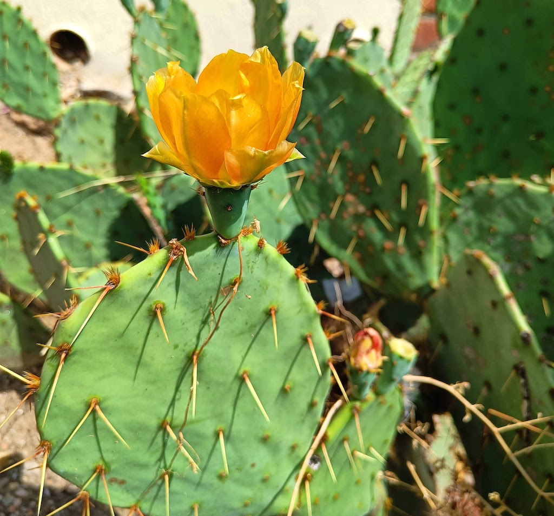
From this photo, how wide is the yellow cactus flower? Use centimetres. Format: JSON
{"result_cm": 7.8}
i wonder if the flower base at (x=228, y=209) is wider than 4 centimeters
Format: JSON
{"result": false}
How far is it from the flower base at (x=228, y=209) over to the yellow cactus flower at (x=226, y=117)? Use centimetres. Format: JSON
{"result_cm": 5.8}
Let me know the depth of the flower base at (x=228, y=209). Use centimetres. Format: JSON
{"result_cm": 35.3}
Give your best guess for how wide the orange flower petal at (x=203, y=136) is. Use centimetres. Format: JSON
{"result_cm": 2.1}
